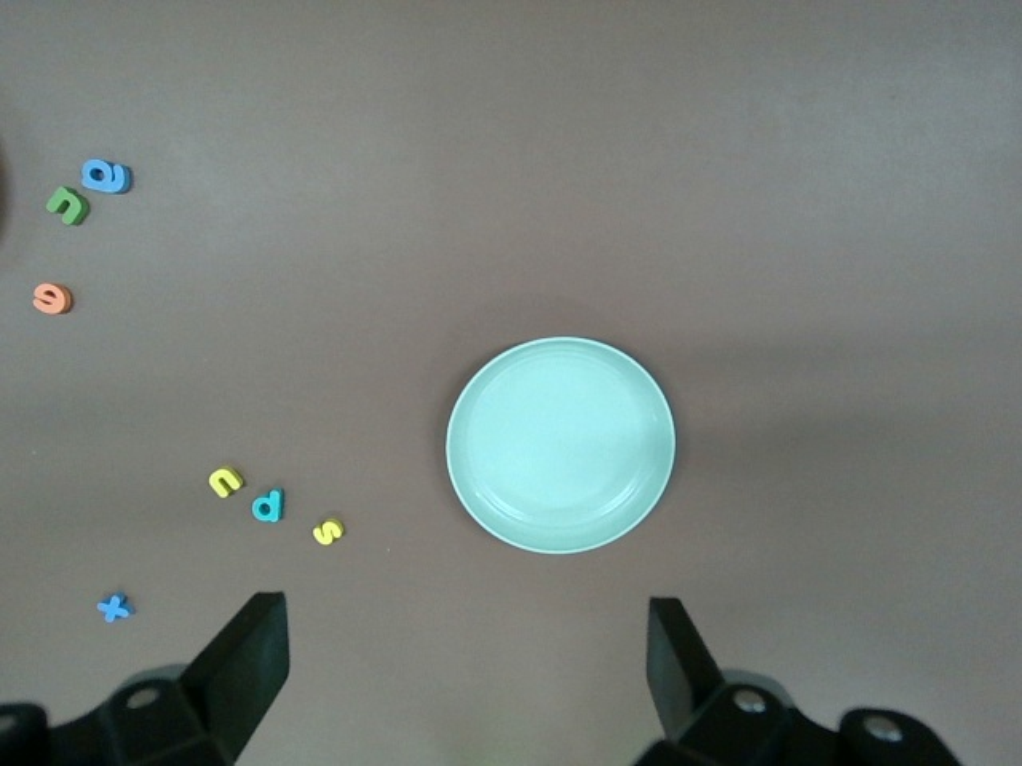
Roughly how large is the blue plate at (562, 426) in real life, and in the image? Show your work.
Actual span ≈ 19.9 cm
Opposite edges: (447, 445), (674, 445)
Apparent span = 674 − 447 = 227 px
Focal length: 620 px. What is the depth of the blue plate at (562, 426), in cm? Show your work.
Distance = focal length × actual span / apparent span = 620 × 19.9 / 227 = 54.4 cm
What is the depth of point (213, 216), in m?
0.512
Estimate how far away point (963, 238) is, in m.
0.522
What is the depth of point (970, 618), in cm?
60.9
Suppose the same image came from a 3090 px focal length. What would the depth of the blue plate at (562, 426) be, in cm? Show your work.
Distance = focal length × actual span / apparent span = 3090 × 19.9 / 227 = 270.9 cm
